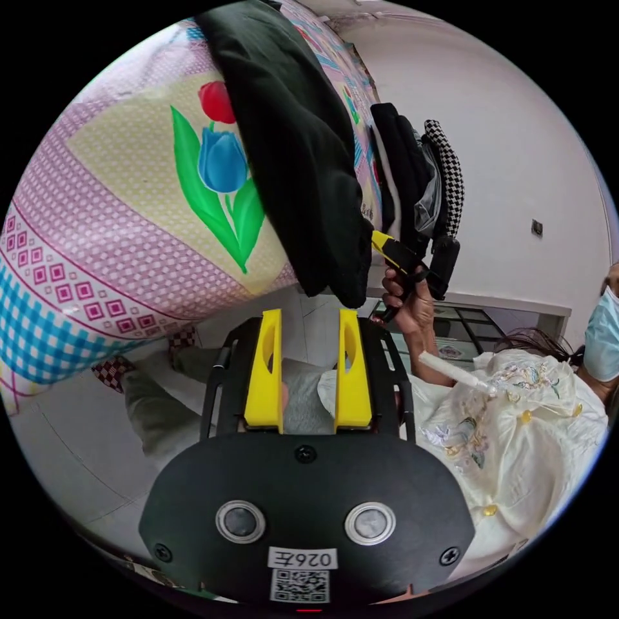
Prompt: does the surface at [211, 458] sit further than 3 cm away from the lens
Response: yes

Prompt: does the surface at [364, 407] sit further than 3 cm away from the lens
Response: yes

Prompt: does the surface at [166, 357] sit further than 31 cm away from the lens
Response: yes

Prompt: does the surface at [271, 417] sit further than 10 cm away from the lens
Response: no

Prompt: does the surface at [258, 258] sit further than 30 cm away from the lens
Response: no

